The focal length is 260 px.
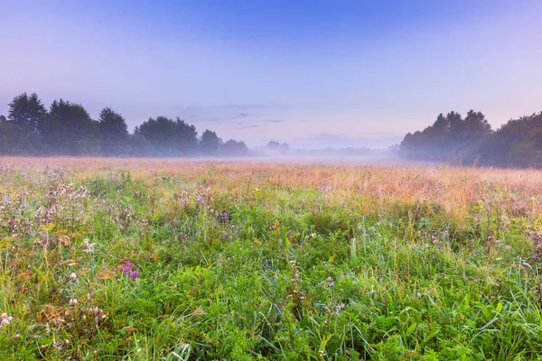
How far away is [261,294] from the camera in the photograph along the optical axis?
8.14ft

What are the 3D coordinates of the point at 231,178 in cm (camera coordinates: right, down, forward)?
(-146, -8, 974)

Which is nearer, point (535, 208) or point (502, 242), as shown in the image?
point (502, 242)

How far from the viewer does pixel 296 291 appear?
7.68 feet

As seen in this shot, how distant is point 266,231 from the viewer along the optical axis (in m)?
4.15

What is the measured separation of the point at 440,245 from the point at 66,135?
190ft

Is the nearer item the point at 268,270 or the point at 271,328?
the point at 271,328

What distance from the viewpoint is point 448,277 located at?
2.64 m

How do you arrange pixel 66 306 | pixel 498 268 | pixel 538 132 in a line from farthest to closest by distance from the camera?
pixel 538 132 → pixel 498 268 → pixel 66 306

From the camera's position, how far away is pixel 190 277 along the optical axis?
2660 millimetres

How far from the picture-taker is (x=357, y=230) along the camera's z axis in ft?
13.3

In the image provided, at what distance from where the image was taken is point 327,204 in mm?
5324

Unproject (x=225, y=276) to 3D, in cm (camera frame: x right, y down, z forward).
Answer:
(-48, 101, 275)

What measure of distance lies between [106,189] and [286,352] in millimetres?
7858

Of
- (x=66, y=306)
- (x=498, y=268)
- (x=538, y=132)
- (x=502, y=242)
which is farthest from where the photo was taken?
(x=538, y=132)

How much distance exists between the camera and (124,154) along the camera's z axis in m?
52.3

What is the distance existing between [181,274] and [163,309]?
0.48 metres

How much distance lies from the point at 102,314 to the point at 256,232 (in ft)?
8.37

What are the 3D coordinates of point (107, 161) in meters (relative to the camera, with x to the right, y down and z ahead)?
(-13.10, -1.55, 20.98)

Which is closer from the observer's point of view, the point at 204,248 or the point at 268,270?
the point at 268,270

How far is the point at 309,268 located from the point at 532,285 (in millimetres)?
2068

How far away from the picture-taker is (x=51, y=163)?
653 inches

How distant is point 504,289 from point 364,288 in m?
1.27
